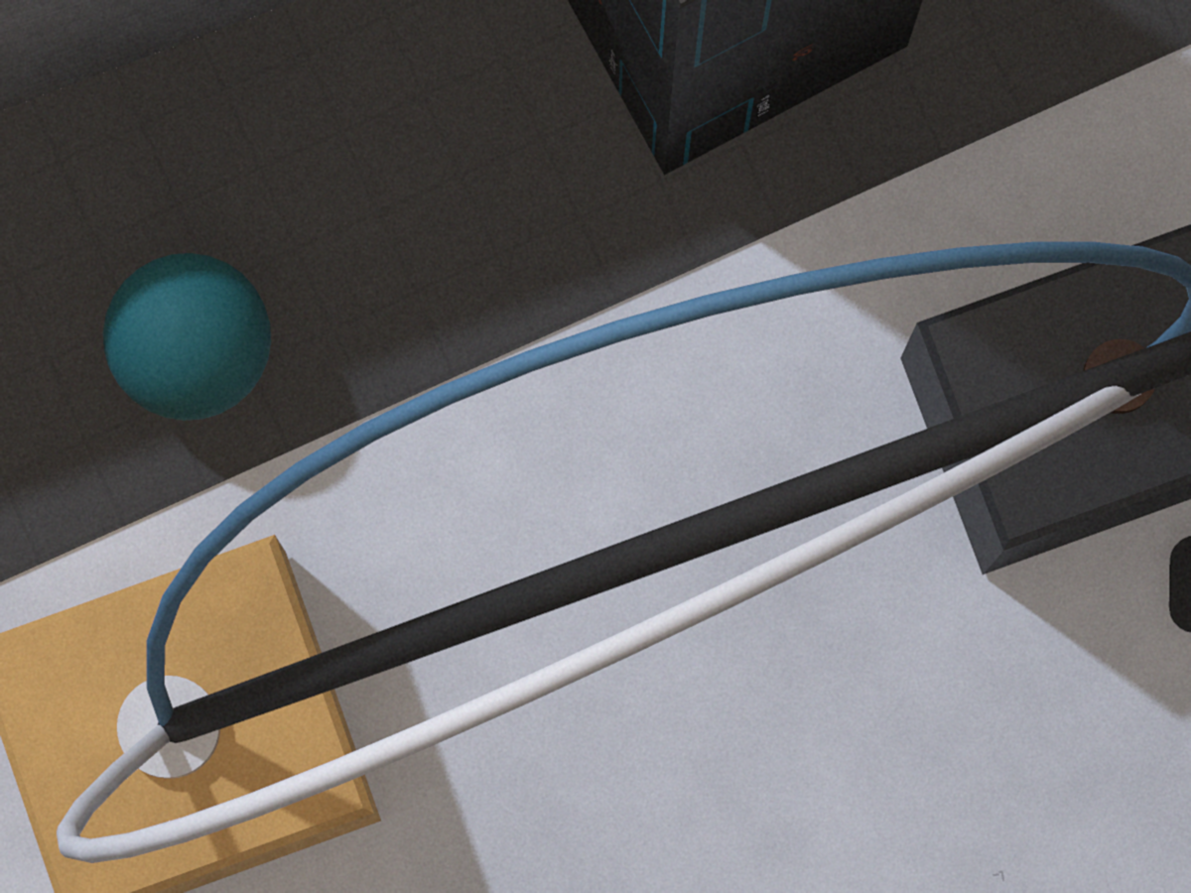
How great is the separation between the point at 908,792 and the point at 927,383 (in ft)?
0.351

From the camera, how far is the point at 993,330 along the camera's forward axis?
1.025m

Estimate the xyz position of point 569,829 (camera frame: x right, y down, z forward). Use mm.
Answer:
(-7, 99, 1067)

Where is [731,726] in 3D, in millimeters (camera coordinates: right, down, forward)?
(35, 72, 1070)

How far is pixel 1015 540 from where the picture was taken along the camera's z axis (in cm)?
101.8

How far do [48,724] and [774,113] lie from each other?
9.73 inches

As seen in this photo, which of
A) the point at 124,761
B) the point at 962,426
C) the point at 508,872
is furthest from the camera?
the point at 508,872

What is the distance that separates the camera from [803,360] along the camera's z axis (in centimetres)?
108.4

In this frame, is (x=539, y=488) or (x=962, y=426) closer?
(x=962, y=426)

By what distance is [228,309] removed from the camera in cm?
104.5

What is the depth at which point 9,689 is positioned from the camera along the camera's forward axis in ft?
3.375

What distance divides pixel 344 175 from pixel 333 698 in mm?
143

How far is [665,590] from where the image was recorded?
1.075 meters

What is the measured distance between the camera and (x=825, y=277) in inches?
32.94

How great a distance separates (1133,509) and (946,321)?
0.226 ft

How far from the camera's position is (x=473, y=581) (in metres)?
1.076

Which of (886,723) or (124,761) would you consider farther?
(886,723)
